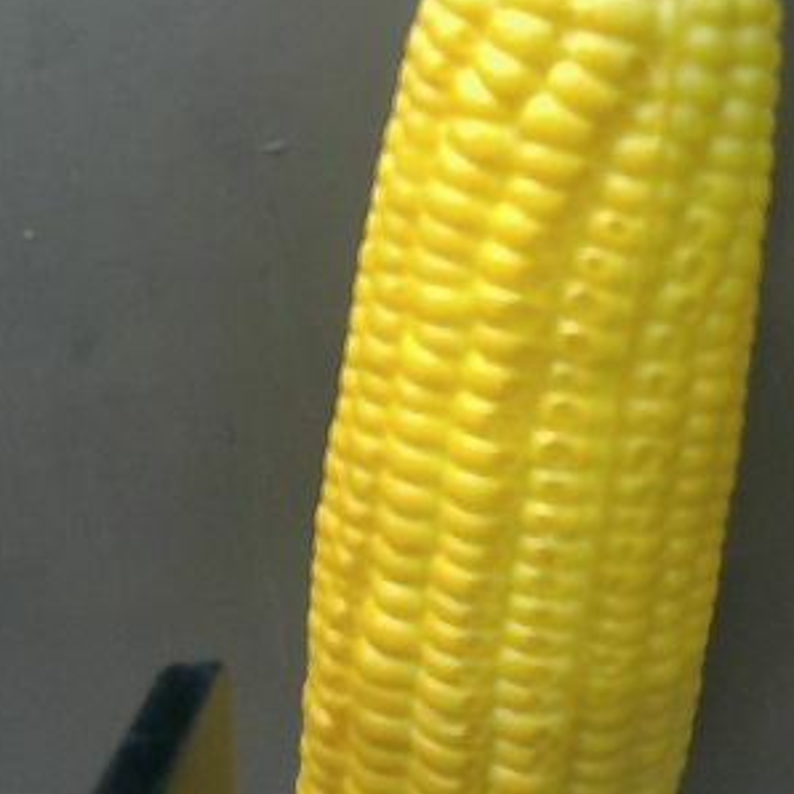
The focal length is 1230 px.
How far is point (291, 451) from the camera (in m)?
0.18
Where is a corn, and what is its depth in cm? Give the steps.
Position in the image: (536, 419)
Edges: (369, 221), (756, 278)
Size in the image = √((756 - 369)² + (278 - 221)²) = 391 px
Real size ≈ 4.3 cm
Depth = focal length × real size / size in the image = 1230 × 4.3 / 391 = 13.5 cm
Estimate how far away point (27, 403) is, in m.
0.18
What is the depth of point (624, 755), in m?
0.14
